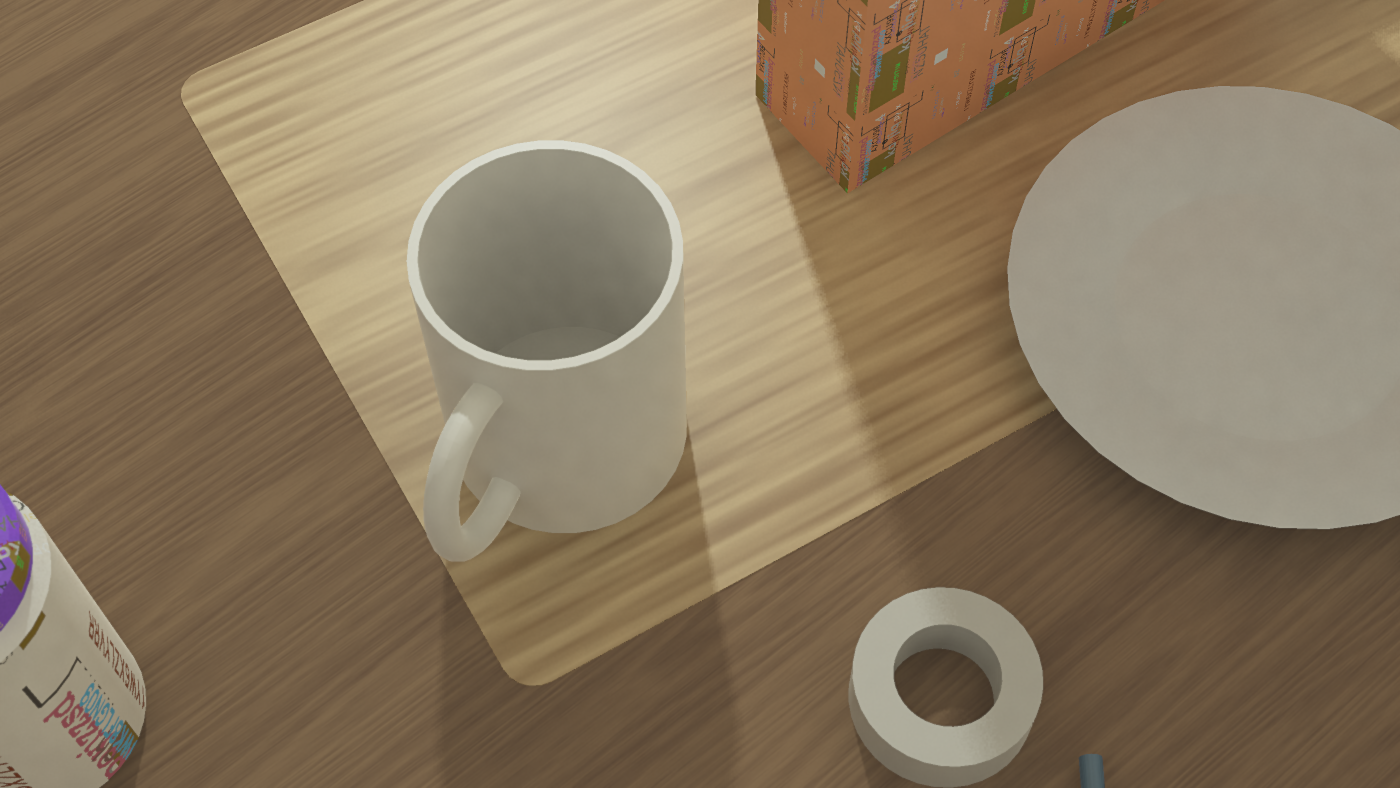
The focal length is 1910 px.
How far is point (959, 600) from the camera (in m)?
0.573
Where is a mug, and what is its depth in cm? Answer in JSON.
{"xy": [549, 293], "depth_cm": 61.9}
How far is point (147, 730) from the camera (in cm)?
57.4
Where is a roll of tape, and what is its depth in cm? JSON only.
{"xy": [967, 636], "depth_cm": 57.2}
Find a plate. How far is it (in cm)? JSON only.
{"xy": [1225, 301], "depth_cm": 64.2}
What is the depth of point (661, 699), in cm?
57.8
